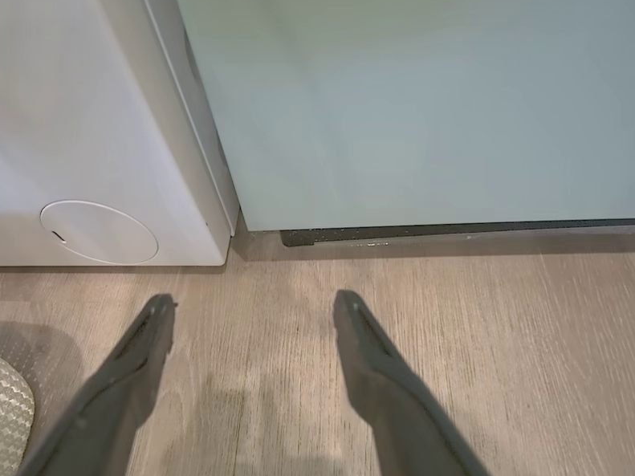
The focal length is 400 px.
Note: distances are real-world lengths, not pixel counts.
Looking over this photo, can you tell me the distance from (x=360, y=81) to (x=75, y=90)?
6.52 inches

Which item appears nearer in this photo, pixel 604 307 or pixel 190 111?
pixel 190 111

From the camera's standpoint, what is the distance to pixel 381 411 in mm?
77

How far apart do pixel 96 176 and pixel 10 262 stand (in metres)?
0.234

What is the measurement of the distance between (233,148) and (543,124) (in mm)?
191

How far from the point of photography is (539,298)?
0.400 metres

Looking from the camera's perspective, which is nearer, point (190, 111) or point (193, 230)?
point (190, 111)

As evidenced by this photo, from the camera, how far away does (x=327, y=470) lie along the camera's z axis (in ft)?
1.030

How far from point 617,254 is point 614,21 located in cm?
29.5

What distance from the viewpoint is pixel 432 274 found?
417mm

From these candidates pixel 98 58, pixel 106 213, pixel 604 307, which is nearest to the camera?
pixel 98 58

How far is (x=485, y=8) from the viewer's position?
195 mm

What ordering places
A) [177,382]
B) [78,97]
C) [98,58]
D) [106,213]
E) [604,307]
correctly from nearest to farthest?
[98,58] → [78,97] → [106,213] → [177,382] → [604,307]

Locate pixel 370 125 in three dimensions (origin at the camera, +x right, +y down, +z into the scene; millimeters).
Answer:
(32, -69, 251)

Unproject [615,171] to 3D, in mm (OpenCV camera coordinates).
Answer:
(200, -45, 295)

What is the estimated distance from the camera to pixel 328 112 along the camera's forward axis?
0.241 metres

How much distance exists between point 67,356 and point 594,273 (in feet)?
1.744

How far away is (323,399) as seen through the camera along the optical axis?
0.346 meters

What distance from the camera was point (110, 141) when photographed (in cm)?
24.5

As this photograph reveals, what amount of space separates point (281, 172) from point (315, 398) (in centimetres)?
20.0

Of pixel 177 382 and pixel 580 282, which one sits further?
pixel 580 282

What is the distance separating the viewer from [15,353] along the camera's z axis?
373 millimetres

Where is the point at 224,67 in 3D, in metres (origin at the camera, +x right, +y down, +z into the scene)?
(-0.051, -0.094, 0.210)
